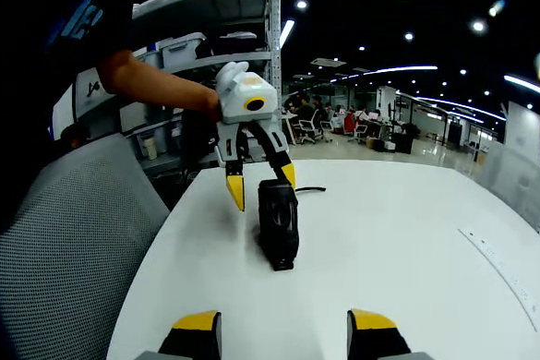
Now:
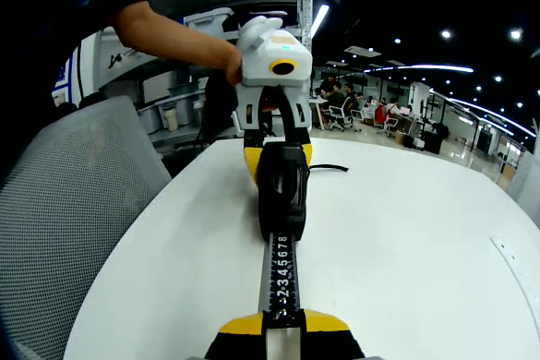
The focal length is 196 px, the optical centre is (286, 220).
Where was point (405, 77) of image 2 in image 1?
[371, 82]
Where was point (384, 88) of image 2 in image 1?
[351, 95]
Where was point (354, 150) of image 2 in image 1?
[330, 167]
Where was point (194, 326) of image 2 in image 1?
[226, 336]
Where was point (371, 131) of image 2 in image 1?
[342, 140]
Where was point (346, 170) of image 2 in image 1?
[325, 189]
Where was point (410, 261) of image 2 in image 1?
[389, 260]
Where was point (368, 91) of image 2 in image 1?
[336, 100]
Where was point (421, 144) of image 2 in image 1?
[392, 146]
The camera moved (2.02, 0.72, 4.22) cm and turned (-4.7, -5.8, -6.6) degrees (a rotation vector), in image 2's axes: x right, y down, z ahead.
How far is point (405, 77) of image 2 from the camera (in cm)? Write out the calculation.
Match in image 1: (371, 82)
Lens distortion: too large to triangulate
Depth ≈ 396.2 cm
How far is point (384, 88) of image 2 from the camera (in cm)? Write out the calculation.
Match in image 1: (351, 95)
Lens distortion: too large to triangulate
Depth ≈ 456.0 cm
